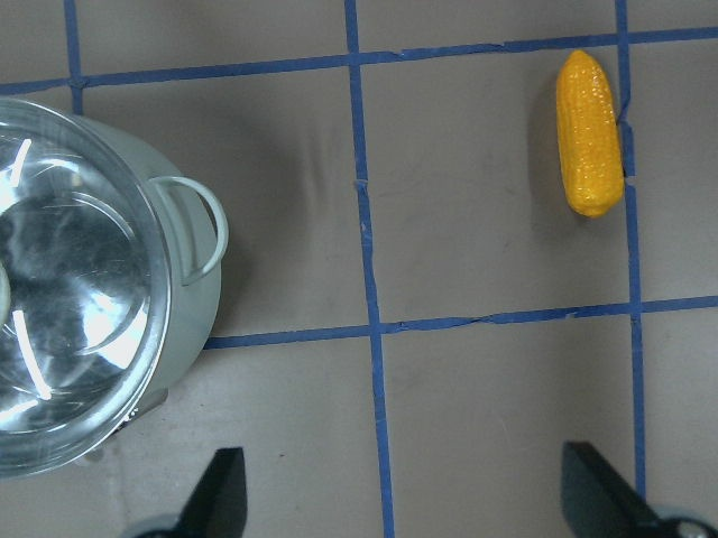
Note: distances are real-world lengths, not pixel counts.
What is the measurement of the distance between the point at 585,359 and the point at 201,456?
361 millimetres

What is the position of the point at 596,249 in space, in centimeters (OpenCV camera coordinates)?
(20.7, -1.4, 46.6)

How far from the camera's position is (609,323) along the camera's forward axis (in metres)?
0.47

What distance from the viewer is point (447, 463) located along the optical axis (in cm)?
47.6

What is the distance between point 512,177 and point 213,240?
0.26m

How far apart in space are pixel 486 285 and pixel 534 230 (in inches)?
2.57

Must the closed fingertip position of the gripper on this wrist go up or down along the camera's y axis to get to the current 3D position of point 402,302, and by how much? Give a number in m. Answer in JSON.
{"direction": "up", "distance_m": 0.027}

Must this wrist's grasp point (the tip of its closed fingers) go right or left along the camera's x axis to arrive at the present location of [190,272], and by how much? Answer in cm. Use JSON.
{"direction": "left", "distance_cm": 12.9}

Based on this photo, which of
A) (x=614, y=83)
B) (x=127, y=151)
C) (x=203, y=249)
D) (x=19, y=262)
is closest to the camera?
(x=127, y=151)

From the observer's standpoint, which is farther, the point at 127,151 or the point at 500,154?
the point at 500,154

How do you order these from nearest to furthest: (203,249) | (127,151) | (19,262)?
(127,151) → (203,249) → (19,262)

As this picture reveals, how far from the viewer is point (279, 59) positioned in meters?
0.45

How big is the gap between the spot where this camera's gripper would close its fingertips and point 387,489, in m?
0.35

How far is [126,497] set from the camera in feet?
1.56

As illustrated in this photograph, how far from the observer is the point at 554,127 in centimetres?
45.8

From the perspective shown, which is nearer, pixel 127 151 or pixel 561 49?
pixel 127 151

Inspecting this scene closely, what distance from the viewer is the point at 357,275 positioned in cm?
46.4

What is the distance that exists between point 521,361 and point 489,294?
0.224 ft

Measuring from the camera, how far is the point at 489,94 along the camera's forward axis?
0.46 metres

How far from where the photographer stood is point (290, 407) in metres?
0.47

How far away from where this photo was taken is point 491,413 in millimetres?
474

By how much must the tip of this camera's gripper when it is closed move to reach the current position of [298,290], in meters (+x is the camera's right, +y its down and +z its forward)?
(-0.071, -0.037, 0.304)

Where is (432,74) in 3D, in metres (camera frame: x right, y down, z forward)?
(0.058, -0.167, 0.452)

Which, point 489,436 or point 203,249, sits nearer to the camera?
point 203,249

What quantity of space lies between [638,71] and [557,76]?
73mm

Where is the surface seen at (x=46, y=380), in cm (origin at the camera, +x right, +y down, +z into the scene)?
(-25.8, 9.3, 41.7)

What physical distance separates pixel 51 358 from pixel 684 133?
0.58 meters
